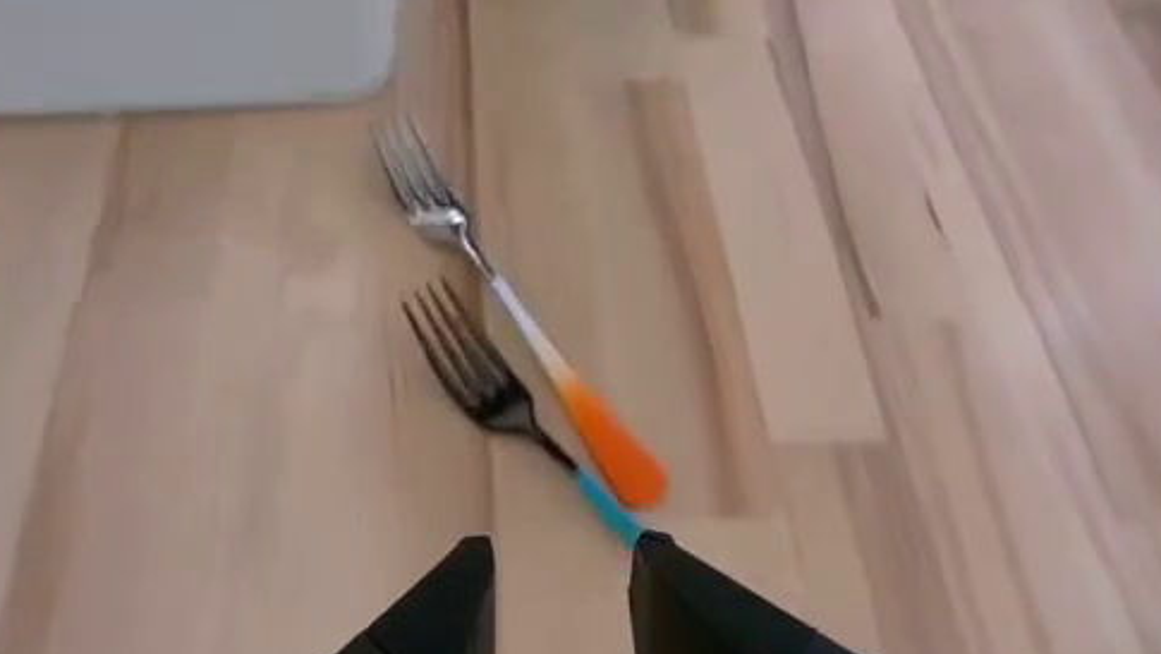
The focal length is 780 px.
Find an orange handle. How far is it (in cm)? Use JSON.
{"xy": [628, 463], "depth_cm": 24.9}
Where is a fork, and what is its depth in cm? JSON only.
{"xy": [432, 202], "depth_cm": 29.4}
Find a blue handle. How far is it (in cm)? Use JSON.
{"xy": [616, 518], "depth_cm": 24.0}
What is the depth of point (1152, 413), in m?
0.274
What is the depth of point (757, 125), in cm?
32.8
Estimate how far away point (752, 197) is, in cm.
30.9
